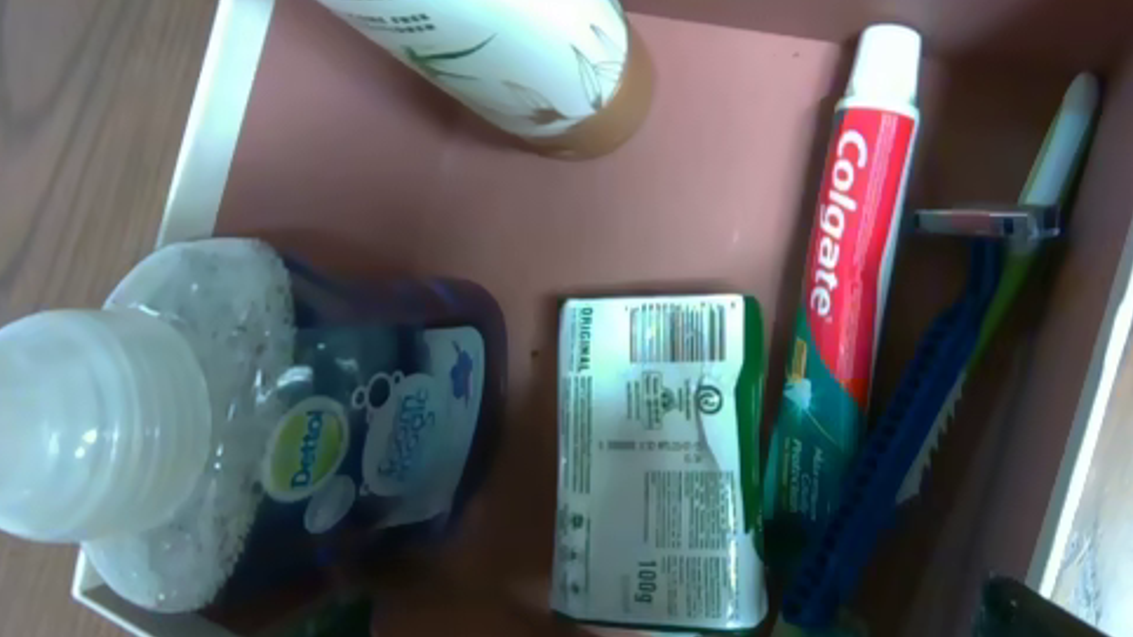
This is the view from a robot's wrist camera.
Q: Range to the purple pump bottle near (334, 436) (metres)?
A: ~0.171 m
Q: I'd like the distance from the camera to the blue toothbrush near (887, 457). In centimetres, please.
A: ~18.9 cm
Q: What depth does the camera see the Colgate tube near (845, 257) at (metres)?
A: ~0.195 m
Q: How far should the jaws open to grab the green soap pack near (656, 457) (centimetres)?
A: ~5.3 cm
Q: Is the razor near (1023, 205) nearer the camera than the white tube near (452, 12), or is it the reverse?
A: The white tube
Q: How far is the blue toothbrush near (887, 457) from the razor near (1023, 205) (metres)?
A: ~0.072 m
